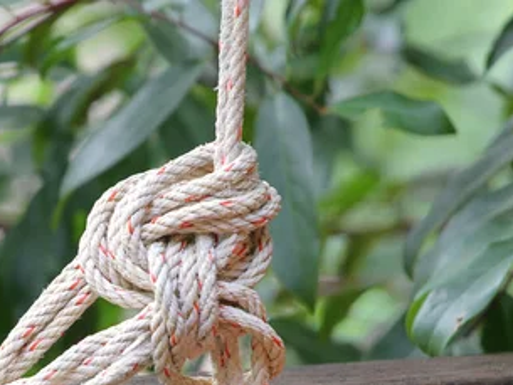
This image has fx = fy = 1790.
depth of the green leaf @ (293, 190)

around 89.2 centimetres

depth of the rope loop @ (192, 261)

around 65.7 centimetres

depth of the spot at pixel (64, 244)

around 101.2 centimetres

